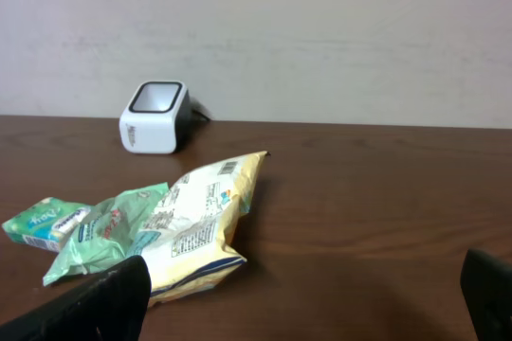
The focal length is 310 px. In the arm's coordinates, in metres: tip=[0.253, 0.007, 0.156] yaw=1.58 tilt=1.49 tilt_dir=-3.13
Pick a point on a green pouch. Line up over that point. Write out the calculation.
Green pouch: pixel (96, 247)
Where the gripper would land: below the picture
Offset right in the picture: about -0.184 m
Offset up in the picture: about 0.138 m
Picture right, in the arm's axes = (cos(yaw), sin(yaw)) = (cos(1.58), sin(1.58)) = (-0.009, 1.000)
Picture up, in the arm's axes = (-sin(yaw), cos(yaw)) = (-1.000, -0.009)
Move = offset right * picture right + offset up * picture up = -0.184 * (-0.009, 1.000) + 0.138 * (-1.000, -0.009) = (-0.136, -0.185) m
New position = tip + move = (0.253, 0.007) + (-0.136, -0.185) = (0.117, -0.178) m
Distance to move = sqrt((-0.136)^2 + (-0.185)^2) = 0.230 m
Lined up before the move (within 0.02 m)? 0.230 >= 0.02, so no
